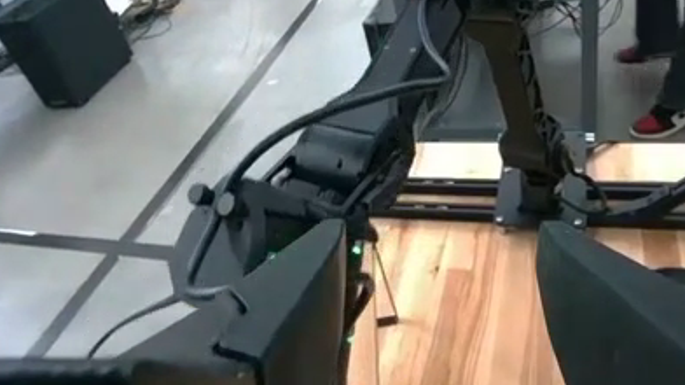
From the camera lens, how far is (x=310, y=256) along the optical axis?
90 millimetres

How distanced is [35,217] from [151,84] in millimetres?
1125

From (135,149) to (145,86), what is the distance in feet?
2.247

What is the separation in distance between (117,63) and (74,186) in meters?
1.166

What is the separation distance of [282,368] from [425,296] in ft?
2.337

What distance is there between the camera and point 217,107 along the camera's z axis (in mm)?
3125

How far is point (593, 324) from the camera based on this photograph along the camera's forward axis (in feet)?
0.261

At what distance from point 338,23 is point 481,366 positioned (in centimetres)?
320.1

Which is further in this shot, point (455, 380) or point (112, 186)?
point (112, 186)

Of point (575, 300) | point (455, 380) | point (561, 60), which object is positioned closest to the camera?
point (575, 300)

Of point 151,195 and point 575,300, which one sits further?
point 151,195

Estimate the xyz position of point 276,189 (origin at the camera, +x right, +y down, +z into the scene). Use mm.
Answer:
(-38, -2, 348)

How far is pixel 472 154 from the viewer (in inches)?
36.69

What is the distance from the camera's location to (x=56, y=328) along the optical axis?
2.191 meters

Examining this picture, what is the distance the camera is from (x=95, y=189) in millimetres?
2819

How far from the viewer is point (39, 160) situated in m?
3.145

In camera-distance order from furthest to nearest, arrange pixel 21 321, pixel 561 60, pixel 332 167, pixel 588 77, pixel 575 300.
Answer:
pixel 561 60, pixel 21 321, pixel 588 77, pixel 332 167, pixel 575 300

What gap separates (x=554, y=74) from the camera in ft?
8.084

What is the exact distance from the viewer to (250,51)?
3567mm

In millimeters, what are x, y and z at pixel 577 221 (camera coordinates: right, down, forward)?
(325, 40, 756)

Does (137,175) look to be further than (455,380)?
Yes

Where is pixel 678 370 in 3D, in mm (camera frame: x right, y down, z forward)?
(37, 19, 59)

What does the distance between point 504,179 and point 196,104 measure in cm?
263.8
